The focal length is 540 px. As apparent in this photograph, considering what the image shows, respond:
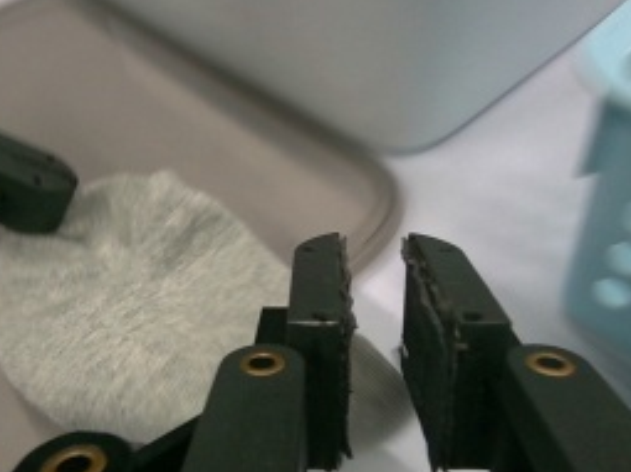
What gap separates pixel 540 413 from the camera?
0.056 m

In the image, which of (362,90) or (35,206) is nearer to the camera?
(35,206)

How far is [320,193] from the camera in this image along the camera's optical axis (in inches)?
8.11

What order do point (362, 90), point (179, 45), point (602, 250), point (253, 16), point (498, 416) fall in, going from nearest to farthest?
point (498, 416) → point (602, 250) → point (362, 90) → point (253, 16) → point (179, 45)

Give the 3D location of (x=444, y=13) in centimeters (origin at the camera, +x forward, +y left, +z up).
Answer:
(16.8, -4.0, 7.0)

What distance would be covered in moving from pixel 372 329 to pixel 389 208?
0.049 metres

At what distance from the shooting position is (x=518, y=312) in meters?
0.163

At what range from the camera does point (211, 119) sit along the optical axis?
0.814 feet

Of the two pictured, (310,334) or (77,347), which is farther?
(77,347)

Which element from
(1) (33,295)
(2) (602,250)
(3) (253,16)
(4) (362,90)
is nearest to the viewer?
(2) (602,250)

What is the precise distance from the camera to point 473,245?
18.2 centimetres

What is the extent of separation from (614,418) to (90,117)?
0.262m

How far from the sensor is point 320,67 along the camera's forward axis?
0.203 m

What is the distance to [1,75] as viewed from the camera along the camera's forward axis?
30.1 centimetres

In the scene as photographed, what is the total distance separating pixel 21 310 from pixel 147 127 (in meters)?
0.116

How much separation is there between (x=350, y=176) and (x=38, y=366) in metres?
0.124

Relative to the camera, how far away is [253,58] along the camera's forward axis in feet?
0.783

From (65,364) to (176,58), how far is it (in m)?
0.197

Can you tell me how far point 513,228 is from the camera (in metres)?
0.185

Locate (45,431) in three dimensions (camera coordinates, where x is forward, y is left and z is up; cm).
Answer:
(15.7, 7.9, -5.7)

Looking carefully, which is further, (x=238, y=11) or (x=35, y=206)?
(x=238, y=11)

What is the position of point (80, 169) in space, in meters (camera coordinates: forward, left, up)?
(0.237, 0.102, 0.029)

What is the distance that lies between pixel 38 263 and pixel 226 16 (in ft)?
0.425
